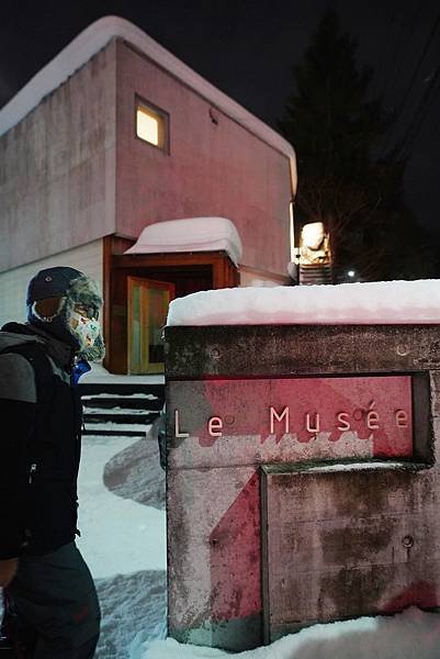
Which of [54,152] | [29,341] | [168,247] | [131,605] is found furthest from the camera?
[54,152]

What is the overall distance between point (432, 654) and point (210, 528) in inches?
48.8

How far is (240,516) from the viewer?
2395 millimetres

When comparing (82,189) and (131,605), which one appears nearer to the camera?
(131,605)

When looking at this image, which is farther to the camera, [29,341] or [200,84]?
[200,84]

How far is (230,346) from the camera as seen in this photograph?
2.39 meters

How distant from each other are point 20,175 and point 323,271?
10.8m

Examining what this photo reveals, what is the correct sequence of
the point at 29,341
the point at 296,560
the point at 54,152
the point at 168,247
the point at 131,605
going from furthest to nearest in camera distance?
the point at 54,152 → the point at 168,247 → the point at 131,605 → the point at 296,560 → the point at 29,341

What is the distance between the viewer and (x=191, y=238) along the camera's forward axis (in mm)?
10398

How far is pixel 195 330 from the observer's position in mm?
2381

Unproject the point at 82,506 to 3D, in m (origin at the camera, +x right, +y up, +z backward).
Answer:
(-1.45, -1.87, -4.56)

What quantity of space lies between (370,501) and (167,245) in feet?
28.4

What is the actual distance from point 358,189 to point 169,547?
26182 millimetres

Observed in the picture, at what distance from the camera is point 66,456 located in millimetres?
1739

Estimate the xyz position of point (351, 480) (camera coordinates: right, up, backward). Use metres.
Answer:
(0.72, -0.83, -2.37)

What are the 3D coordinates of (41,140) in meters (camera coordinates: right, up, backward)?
(-5.18, 5.49, -12.54)

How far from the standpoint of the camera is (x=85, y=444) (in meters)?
6.68

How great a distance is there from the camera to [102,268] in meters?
10.5

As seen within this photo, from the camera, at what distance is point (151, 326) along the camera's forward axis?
11680 mm

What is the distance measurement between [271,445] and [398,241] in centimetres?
2910

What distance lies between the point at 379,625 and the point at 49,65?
1400cm

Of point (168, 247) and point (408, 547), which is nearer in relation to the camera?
point (408, 547)

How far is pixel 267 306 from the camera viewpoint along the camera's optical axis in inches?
95.8
